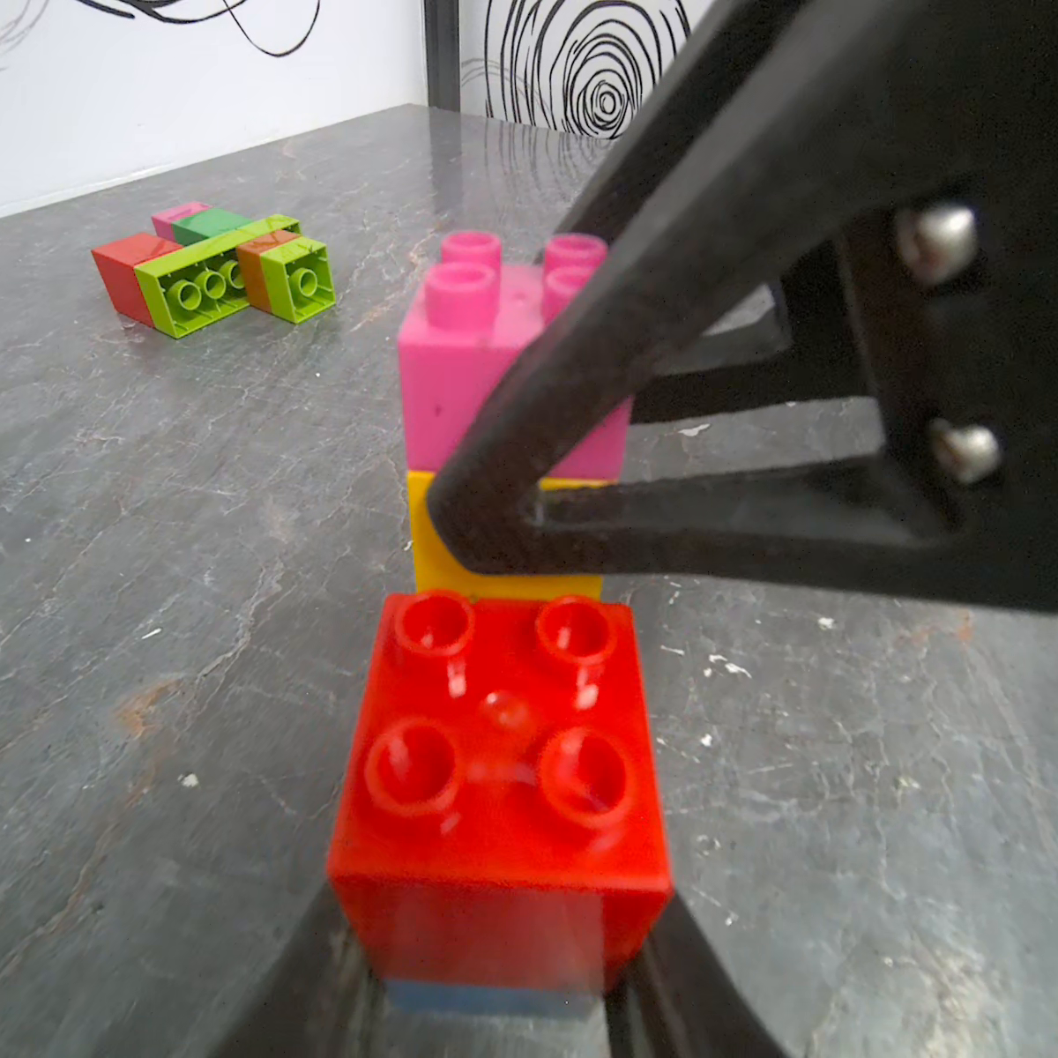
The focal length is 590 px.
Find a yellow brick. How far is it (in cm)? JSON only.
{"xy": [439, 570], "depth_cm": 9.6}
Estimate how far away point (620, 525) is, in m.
0.080
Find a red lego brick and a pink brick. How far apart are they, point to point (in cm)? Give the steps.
Red lego brick: pixel (497, 868), depth ~ 5.9 cm
Pink brick: pixel (474, 317), depth ~ 7.9 cm
Gap in the image plane ~ 5.8 cm
Depth gap = 7.9 - 5.9 = 2.0 cm
Distance = sqrt(gap in the image plane**2 + depth gap**2) = sqrt(5.8**2 + 2.0**2) = 6.1 cm
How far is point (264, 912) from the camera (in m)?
0.137
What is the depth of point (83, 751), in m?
0.163
